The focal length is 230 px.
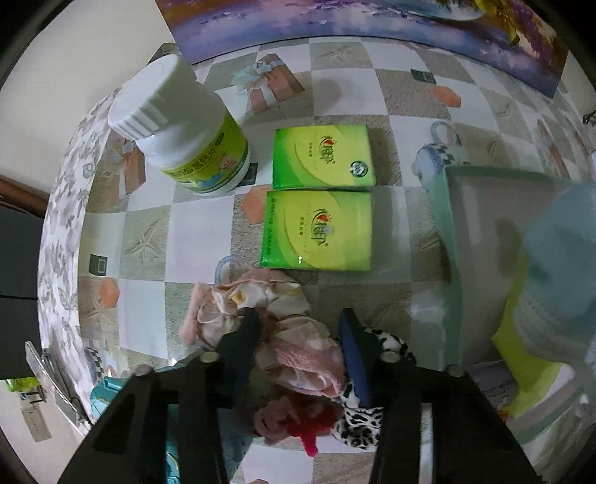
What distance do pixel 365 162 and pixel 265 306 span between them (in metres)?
0.10

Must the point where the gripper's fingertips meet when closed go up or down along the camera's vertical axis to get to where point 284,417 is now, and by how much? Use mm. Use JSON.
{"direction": "down", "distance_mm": 65}

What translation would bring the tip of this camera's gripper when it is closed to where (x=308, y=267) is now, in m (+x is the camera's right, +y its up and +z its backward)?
(0.006, 0.029, 0.007)

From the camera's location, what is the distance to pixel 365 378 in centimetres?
6.6

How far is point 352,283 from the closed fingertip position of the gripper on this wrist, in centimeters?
4.0

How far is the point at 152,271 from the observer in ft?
0.54

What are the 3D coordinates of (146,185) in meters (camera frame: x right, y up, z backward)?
(-0.145, 0.068, -0.178)

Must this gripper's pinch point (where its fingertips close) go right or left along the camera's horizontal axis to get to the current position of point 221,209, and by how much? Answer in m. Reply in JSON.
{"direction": "left", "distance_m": 0.056}

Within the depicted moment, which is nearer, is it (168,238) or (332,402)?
(332,402)

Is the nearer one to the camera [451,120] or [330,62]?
[451,120]

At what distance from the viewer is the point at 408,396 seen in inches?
2.07

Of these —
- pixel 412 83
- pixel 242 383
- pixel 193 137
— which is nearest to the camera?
pixel 242 383

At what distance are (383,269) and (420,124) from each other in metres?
0.12

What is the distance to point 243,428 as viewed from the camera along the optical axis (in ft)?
0.37

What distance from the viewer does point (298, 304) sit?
0.400 ft

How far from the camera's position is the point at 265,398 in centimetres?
13.6

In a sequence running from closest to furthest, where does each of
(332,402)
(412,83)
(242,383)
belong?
1. (242,383)
2. (332,402)
3. (412,83)

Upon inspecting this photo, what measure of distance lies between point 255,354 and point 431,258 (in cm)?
12.2

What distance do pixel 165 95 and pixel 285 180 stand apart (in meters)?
0.08

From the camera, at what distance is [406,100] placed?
0.478 feet

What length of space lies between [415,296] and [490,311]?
0.06 meters

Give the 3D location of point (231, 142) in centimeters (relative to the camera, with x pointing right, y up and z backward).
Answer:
(-4.0, 6.9, -12.3)

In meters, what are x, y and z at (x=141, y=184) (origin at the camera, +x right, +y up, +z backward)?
(-0.153, 0.070, -0.179)

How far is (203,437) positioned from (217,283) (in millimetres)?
120

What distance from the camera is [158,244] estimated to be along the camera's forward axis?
16.7cm

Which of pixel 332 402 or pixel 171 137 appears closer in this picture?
pixel 171 137

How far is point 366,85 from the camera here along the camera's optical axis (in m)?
0.15
